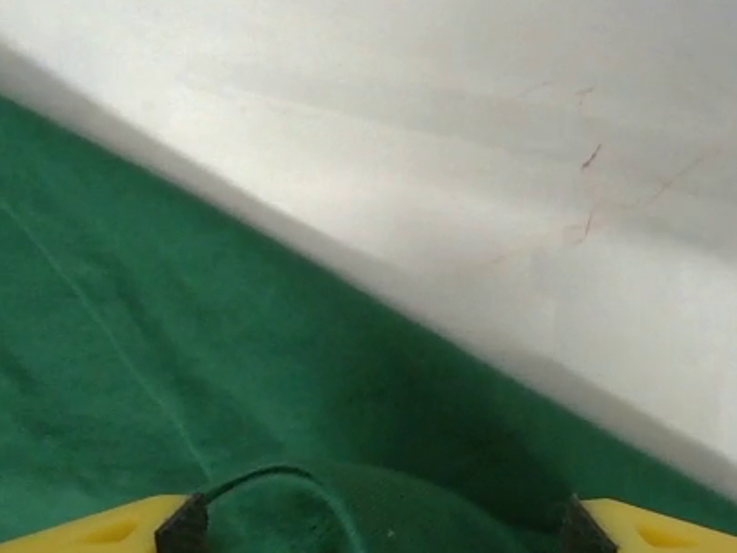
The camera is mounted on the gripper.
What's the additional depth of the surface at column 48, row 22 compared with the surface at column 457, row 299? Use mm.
31 mm
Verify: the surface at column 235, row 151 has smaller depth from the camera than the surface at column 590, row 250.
no
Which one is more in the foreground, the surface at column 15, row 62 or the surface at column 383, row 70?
the surface at column 383, row 70
